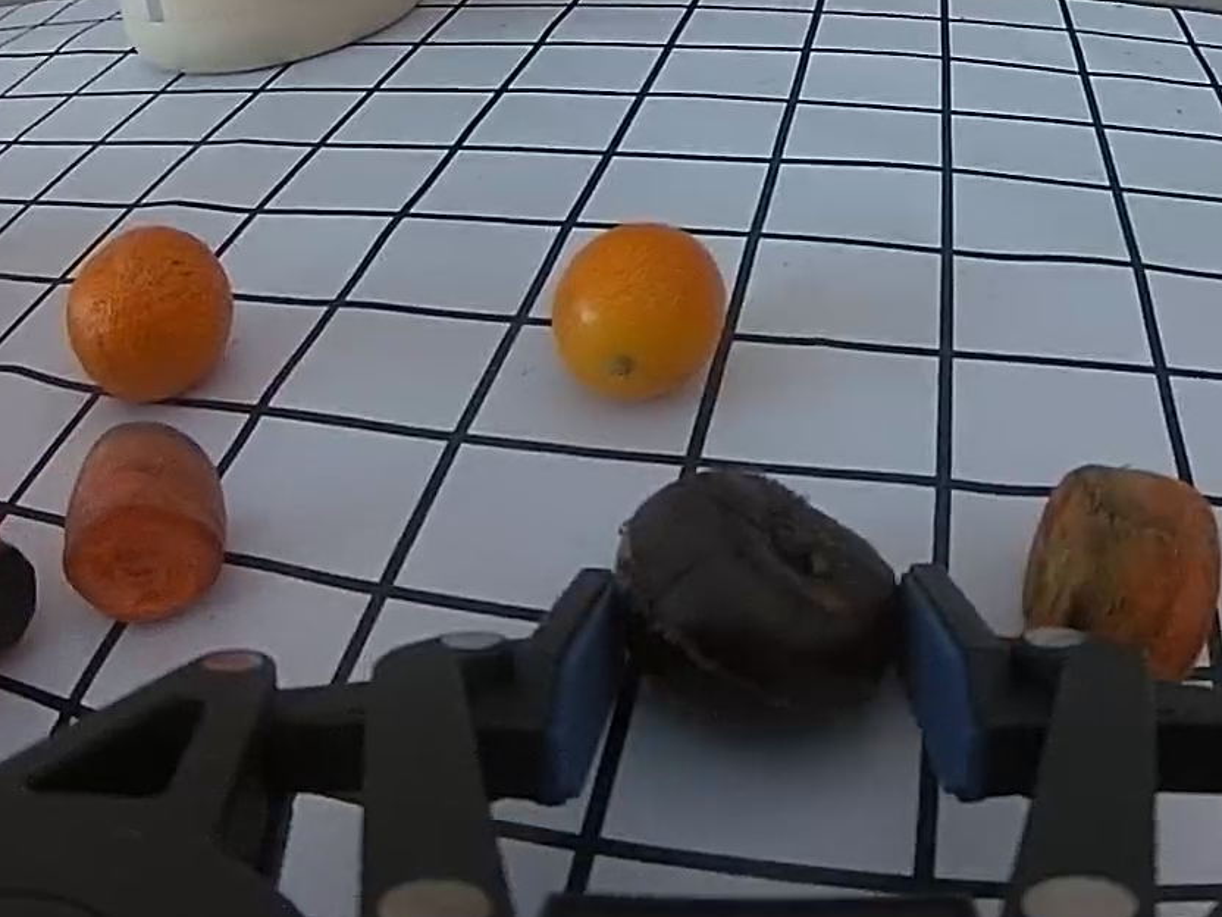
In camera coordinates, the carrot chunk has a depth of 16 centimetres.
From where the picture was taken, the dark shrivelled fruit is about 13 centimetres away.
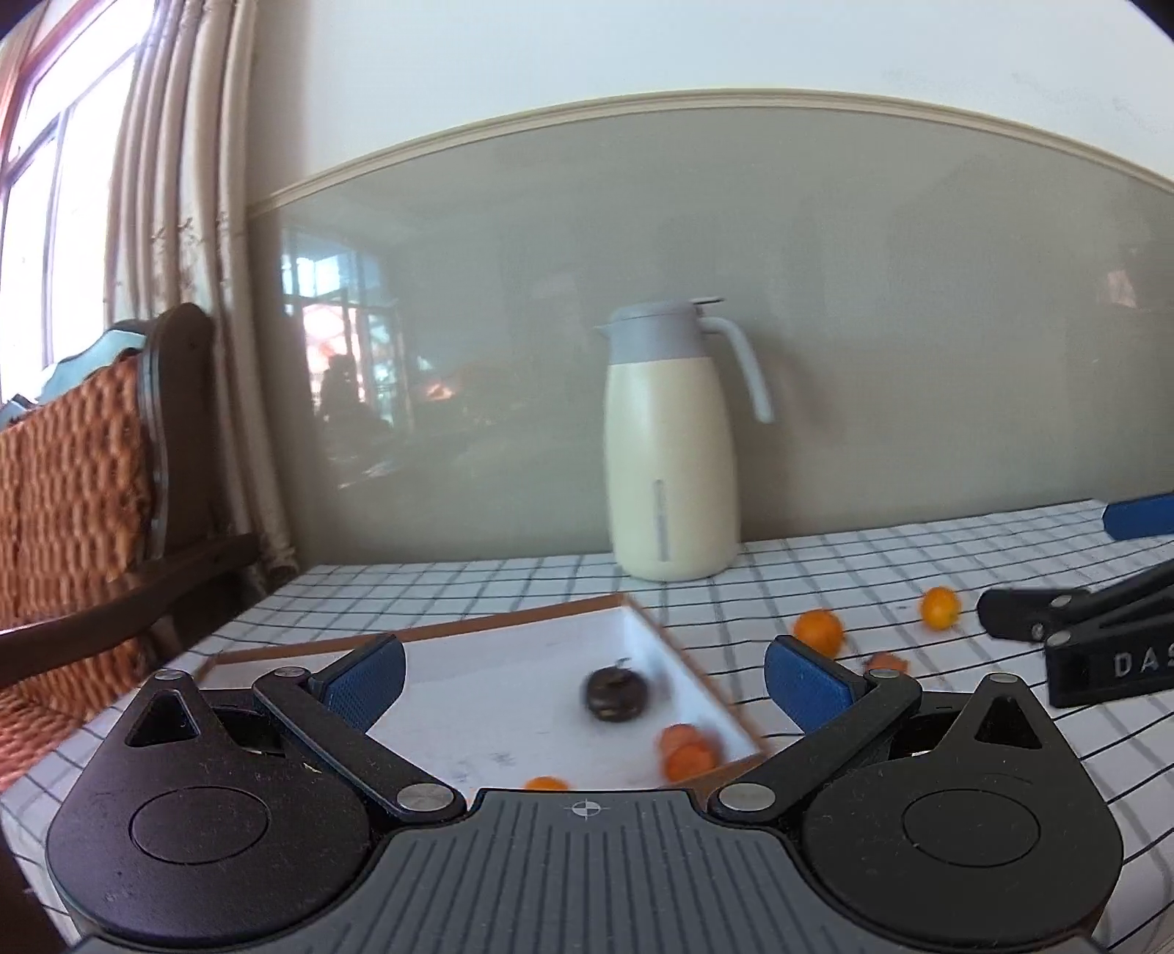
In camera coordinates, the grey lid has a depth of 50 centimetres.
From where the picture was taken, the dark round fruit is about 32 centimetres away.
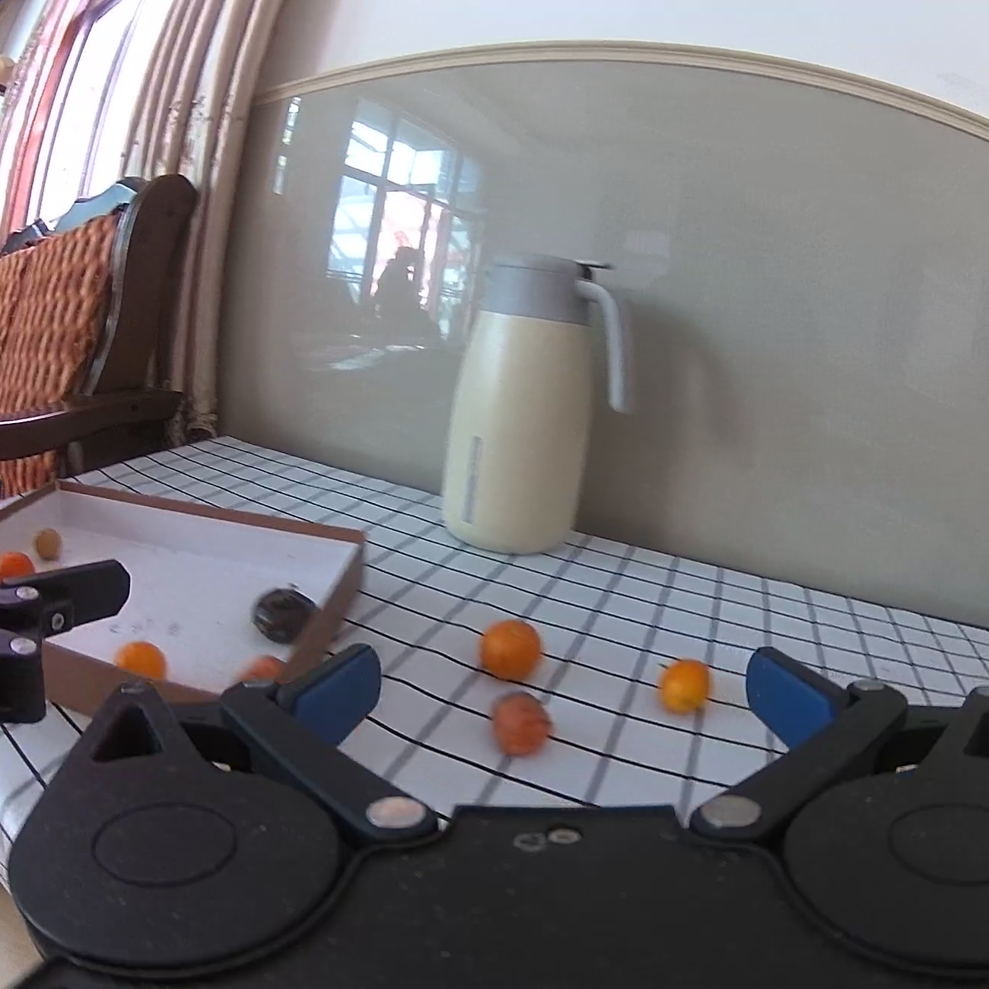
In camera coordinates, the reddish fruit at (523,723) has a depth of 27 centimetres.
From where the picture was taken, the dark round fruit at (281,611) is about 33 centimetres away.
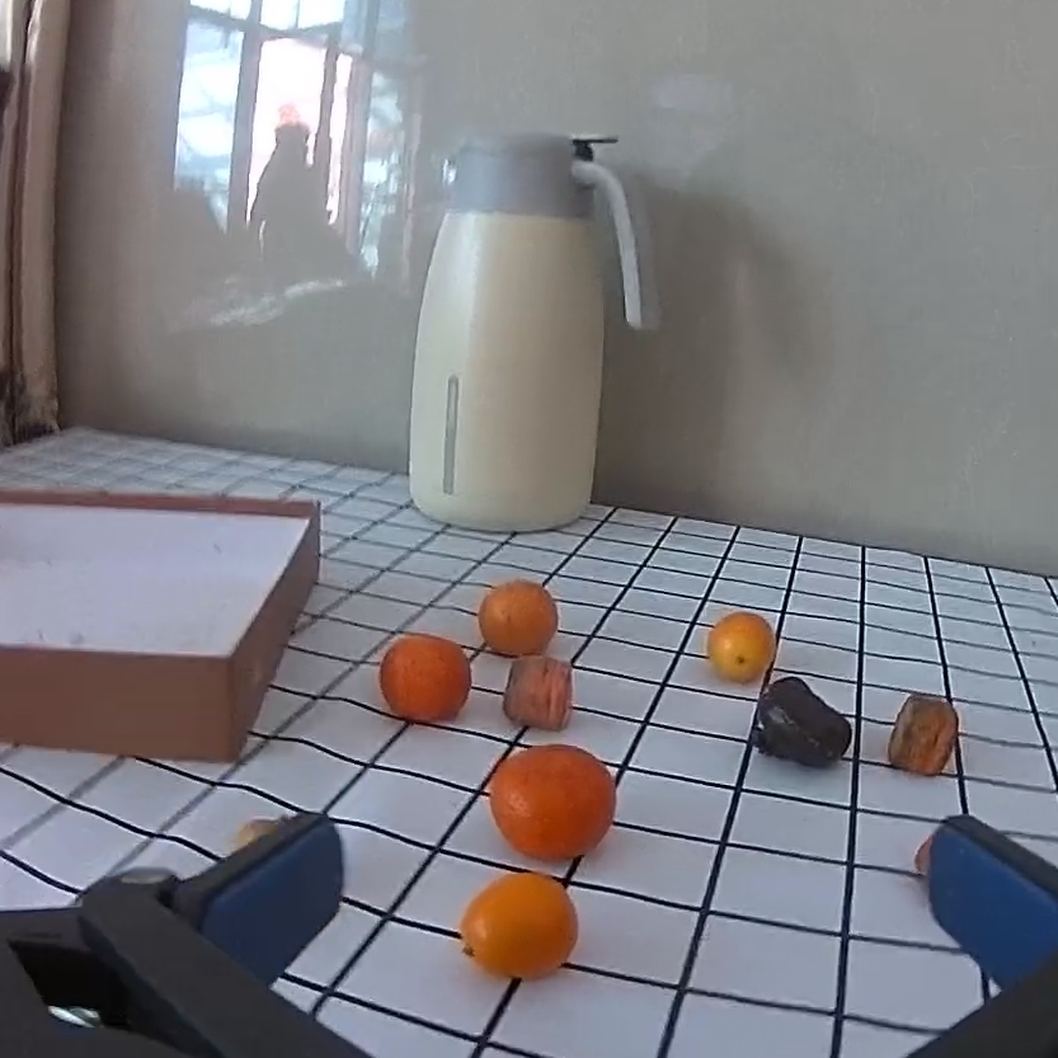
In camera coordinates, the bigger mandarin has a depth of 31 centimetres.
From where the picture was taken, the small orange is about 26 centimetres away.
